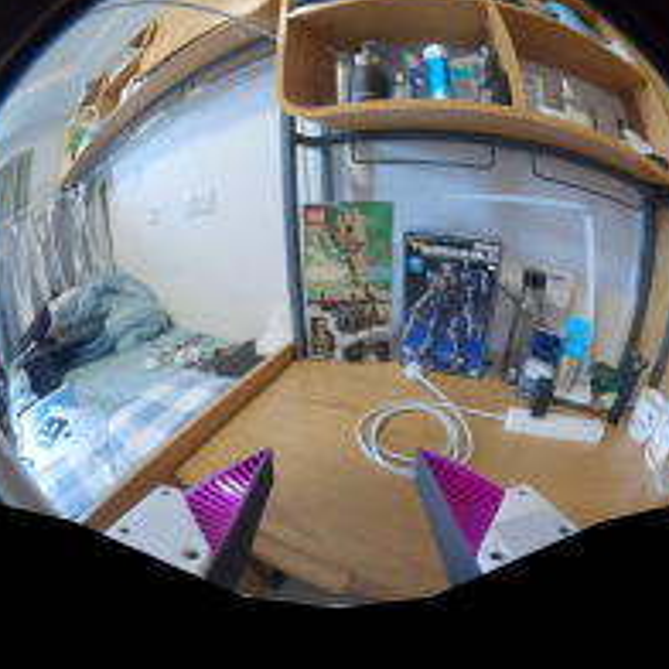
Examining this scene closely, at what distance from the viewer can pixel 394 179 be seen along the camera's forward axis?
2.175 feet

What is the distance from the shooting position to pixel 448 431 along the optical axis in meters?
0.469

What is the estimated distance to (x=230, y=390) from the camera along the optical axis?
0.548 m

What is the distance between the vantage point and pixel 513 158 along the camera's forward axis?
511mm

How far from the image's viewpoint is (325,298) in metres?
0.655

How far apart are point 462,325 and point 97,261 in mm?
1935

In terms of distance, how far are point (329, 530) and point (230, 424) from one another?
28.1 cm

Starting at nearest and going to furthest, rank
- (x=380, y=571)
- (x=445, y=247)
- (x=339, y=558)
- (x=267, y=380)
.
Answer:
(x=380, y=571) < (x=339, y=558) < (x=445, y=247) < (x=267, y=380)

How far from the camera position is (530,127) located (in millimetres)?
313

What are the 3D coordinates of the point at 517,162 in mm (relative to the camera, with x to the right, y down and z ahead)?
(426, -406, 510)

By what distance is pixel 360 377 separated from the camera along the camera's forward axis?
0.644 metres

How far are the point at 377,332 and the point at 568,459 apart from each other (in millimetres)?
488

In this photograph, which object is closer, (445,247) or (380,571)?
(380,571)

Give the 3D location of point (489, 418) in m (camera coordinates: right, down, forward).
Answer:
(0.289, 0.155, 0.487)

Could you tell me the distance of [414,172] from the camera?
63.6cm

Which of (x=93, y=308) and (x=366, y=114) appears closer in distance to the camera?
(x=366, y=114)

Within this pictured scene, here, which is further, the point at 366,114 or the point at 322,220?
the point at 322,220

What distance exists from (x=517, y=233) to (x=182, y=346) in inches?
45.81

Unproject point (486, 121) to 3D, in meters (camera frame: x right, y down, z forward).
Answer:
(0.253, -0.359, 0.351)

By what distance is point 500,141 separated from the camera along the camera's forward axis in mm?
412

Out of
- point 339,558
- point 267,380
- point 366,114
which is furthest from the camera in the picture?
point 267,380

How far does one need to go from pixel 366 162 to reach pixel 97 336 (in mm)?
1391

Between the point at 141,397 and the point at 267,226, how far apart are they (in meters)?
0.632
